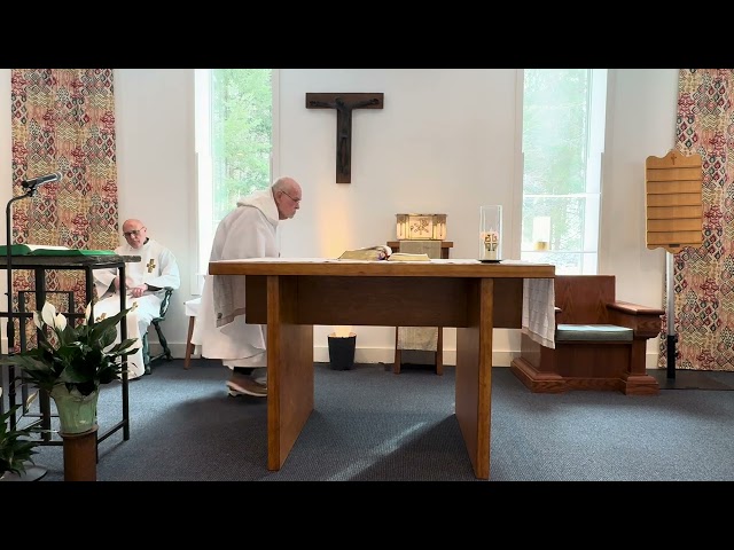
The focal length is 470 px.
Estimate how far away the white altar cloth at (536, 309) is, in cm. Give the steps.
Edge pixels: (539, 278), (539, 344)
Real span across the line of sight ≈ 31.9 cm
Span in the image = 344 − 278 = 66 px
Distance from the camera = focal length × real span ÷ span in the image = 470 × 31.9 ÷ 66 = 227.2 cm
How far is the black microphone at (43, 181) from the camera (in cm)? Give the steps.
Edge pixels: (21, 186), (61, 176)
Real span across the line of sight ≈ 18.2 cm
Span in the image = √((61 − 21)² + (186 − 176)²) = 41 px
Distance from the camera = focal length × real span ÷ span in the image = 470 × 18.2 ÷ 41 = 208.6 cm
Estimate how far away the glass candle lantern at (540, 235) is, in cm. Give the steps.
Edge pixels: (541, 216), (541, 251)
Real span across the line of sight ≈ 33.0 cm
Span in the image = 251 − 216 = 35 px
Distance from the camera = focal length × real span ÷ span in the image = 470 × 33.0 ÷ 35 = 443.1 cm
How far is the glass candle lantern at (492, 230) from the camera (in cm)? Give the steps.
Edge pixels: (490, 205), (490, 262)
Real span across the line of sight ≈ 27.2 cm
Span in the image = 262 − 205 = 57 px
Distance from the camera = focal length × real span ÷ span in the image = 470 × 27.2 ÷ 57 = 224.3 cm
